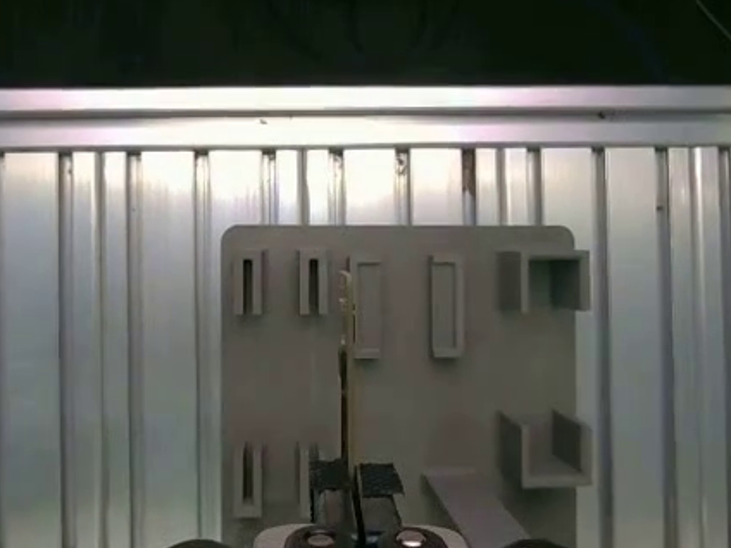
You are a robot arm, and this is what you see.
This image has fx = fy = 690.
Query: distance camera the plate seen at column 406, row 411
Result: 40.4 centimetres
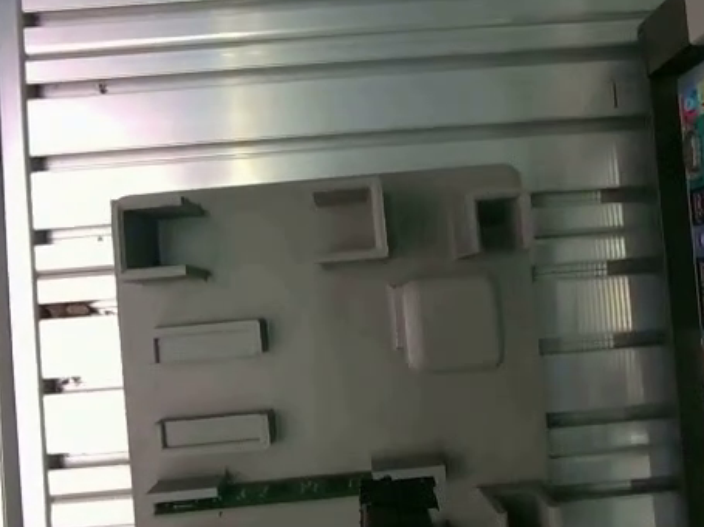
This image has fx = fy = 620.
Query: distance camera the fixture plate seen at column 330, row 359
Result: 31.7 centimetres
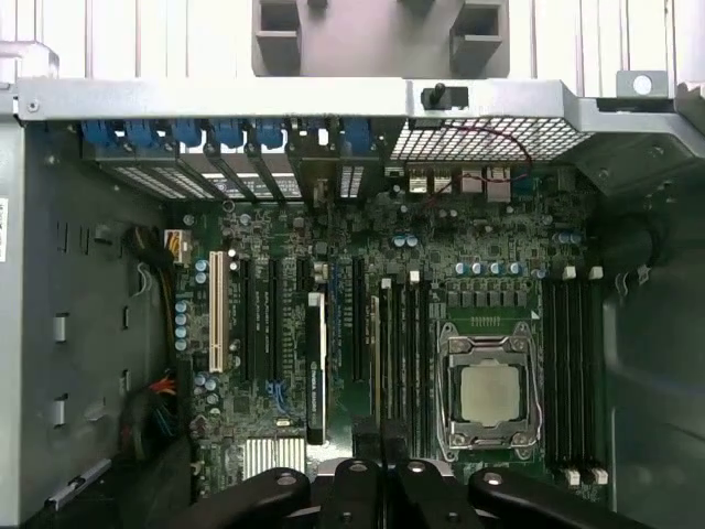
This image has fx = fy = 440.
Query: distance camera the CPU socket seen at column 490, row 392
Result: 31.9 centimetres
